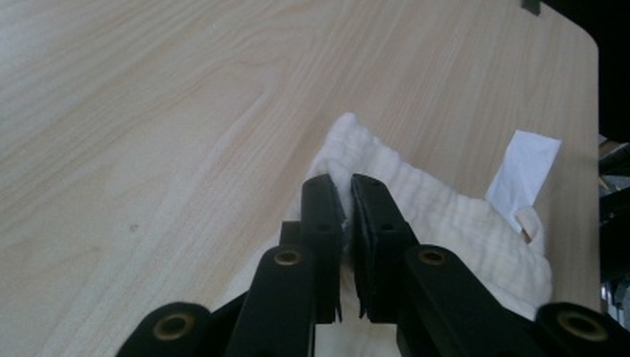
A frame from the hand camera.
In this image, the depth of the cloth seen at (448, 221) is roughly 17.8 centimetres.
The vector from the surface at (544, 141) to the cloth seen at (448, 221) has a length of 11.6 centimetres.
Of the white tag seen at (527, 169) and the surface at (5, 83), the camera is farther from the white tag seen at (527, 169).
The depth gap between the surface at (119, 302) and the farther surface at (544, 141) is 11.1 centimetres.
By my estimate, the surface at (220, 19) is 20.7 centimetres from the camera.
